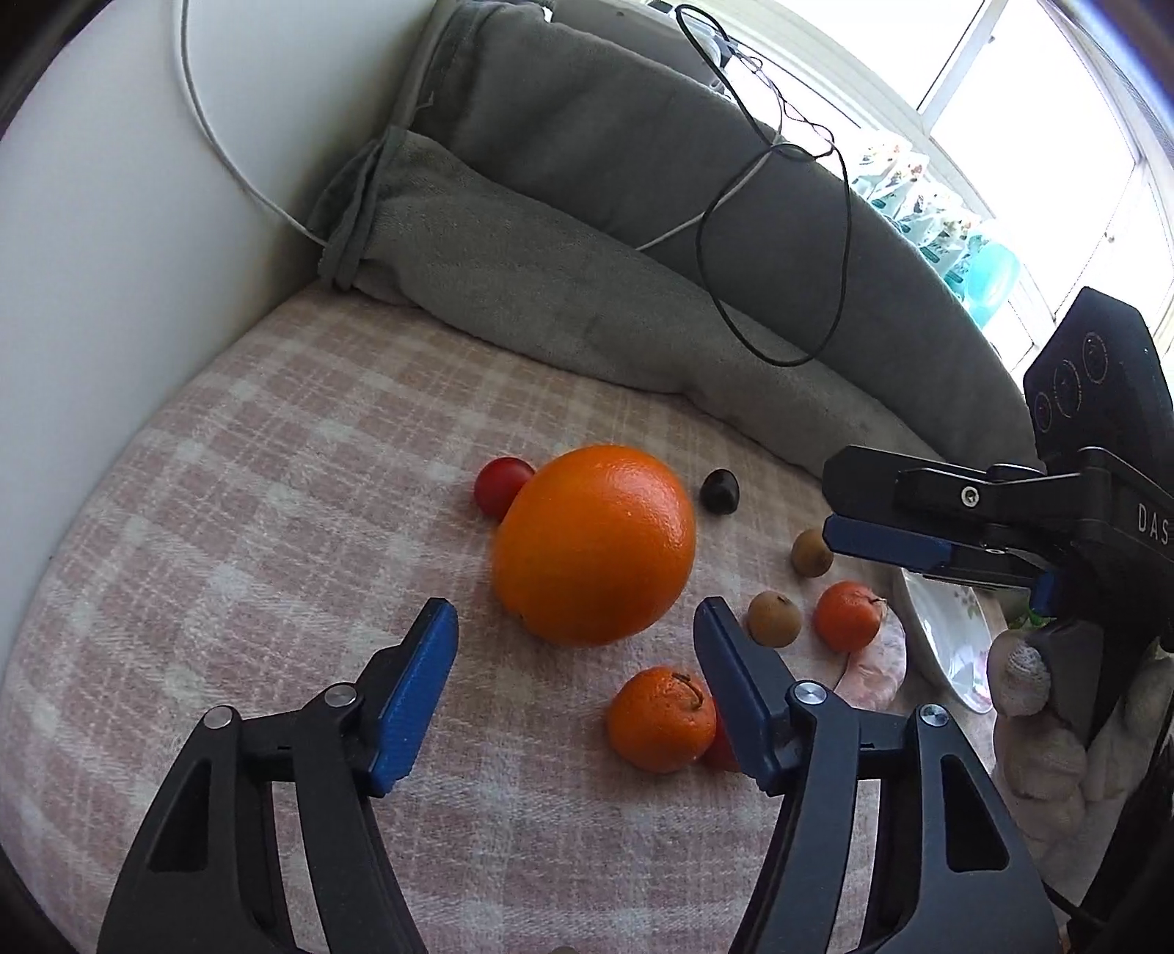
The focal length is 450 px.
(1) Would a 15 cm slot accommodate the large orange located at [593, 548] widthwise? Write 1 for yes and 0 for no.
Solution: 1
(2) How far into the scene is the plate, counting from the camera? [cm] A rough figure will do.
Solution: roughly 28 cm
